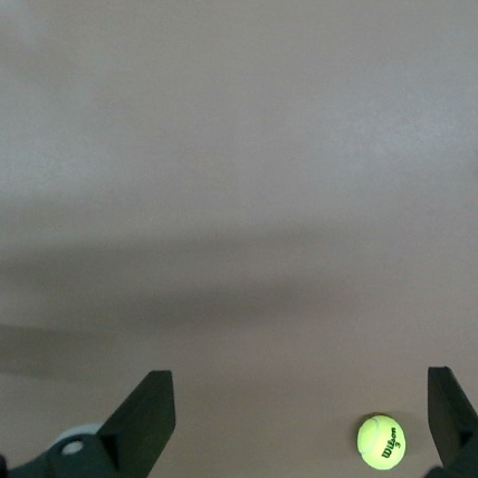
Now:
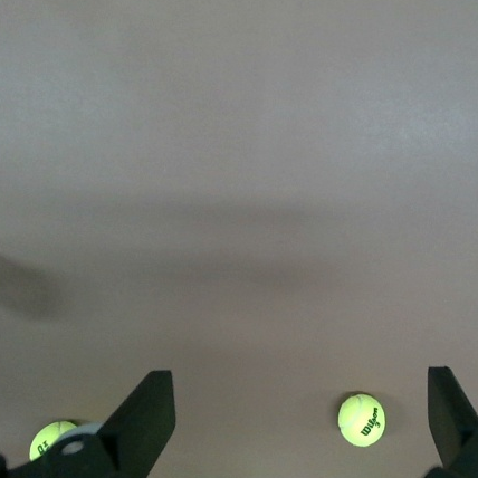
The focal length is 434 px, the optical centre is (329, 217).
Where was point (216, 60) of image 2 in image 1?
[185, 106]
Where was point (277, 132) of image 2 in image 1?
[255, 166]
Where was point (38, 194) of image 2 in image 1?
[28, 262]
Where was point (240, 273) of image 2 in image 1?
[238, 310]
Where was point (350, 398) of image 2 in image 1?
[366, 421]
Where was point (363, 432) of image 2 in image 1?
[384, 455]
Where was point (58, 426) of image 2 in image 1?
out of view
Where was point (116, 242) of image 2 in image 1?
[111, 298]
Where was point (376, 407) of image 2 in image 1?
[394, 426]
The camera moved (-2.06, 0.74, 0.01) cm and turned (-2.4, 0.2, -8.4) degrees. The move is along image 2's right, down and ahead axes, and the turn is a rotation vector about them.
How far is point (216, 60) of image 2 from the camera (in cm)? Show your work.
Match in image 1: (185, 106)
Lens distortion: small
Without the rotation = (185, 106) rotated by (2.4, -0.2, 8.4) degrees = (201, 66)
Disparity in x = 201 - 216 = -15 px
Pixels from centre = 201 - 329 = -128 px
Depth = (focal length * move right - pixels from centre * move ahead) / disparity = (434 * (-2.06) - (-128) * 0.01) / (-15) = (-894.04 - (-1.28)) / (-15) = -892.76 / (-15) = 59.5 cm
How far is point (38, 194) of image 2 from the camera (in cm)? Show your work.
Match in image 1: (28, 262)
Lens distortion: small
Without the rotation = (28, 262) rotated by (2.4, -0.2, 8.4) degrees = (24, 199)
Disparity in x = 24 - 38 = -14 px
Pixels from centre = 24 - 329 = -305 px
Depth = (focal length * move right - pixels from centre * move ahead) / disparity = (434 * (-2.06) - (-305) * 0.01) / (-14) = (-894.04 - (-3.05)) / (-14) = -890.99 / (-14) = 63.6 cm
